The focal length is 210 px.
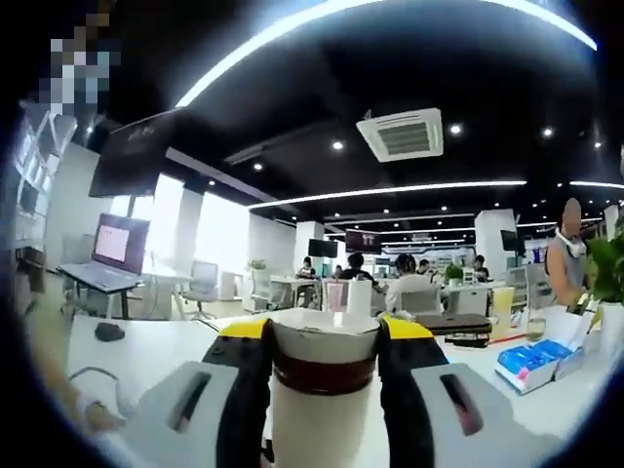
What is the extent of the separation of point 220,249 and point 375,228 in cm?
400.0

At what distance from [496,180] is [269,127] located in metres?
4.171

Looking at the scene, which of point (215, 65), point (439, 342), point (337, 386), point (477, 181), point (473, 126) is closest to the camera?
point (337, 386)

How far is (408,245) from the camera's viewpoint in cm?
512.1

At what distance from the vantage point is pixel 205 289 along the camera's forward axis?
8.347 feet

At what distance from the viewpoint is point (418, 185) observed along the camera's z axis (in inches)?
136.78

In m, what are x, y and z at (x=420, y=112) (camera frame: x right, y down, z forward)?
(1.025, -1.202, 1.732)

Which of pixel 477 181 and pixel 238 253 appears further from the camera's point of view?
pixel 238 253

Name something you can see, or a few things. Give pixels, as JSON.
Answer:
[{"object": "brown band", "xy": [325, 375]}, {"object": "cup lid", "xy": [325, 328]}, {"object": "laptop", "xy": [115, 244]}, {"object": "blue box", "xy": [534, 361]}, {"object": "mouse", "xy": [109, 331]}]

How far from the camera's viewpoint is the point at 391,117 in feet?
6.266

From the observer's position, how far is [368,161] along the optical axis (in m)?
3.340

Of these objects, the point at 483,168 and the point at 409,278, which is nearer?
the point at 409,278

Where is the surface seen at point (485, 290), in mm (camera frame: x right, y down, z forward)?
(2068, 798, 1926)

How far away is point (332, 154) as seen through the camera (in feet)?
10.747

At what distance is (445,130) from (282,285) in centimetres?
354.1

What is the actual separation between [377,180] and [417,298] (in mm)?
2733

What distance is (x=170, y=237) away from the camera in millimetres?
3450

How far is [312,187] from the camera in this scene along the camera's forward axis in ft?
14.891
